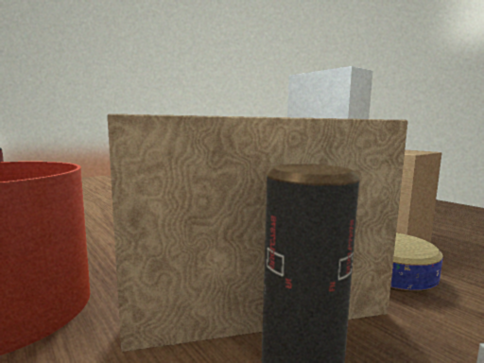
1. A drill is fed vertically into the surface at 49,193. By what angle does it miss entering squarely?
90 deg
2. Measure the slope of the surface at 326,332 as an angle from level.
90 deg
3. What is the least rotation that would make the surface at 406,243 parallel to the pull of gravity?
90 deg
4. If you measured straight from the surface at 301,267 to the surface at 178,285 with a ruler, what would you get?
9.7 cm
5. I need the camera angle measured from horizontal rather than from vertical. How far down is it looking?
10 deg
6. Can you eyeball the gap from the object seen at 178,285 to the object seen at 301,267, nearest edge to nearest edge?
1.5 cm
